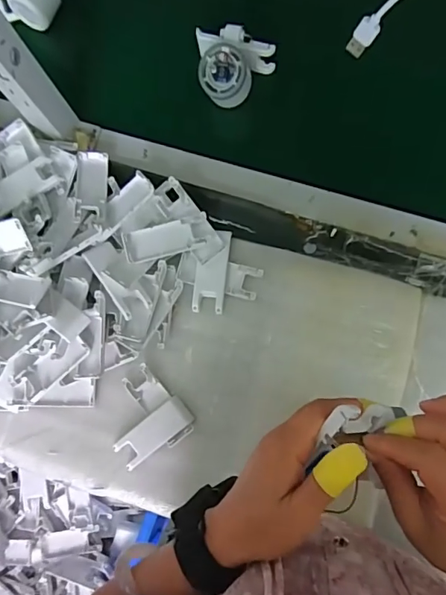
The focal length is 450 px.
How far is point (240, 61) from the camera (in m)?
0.546
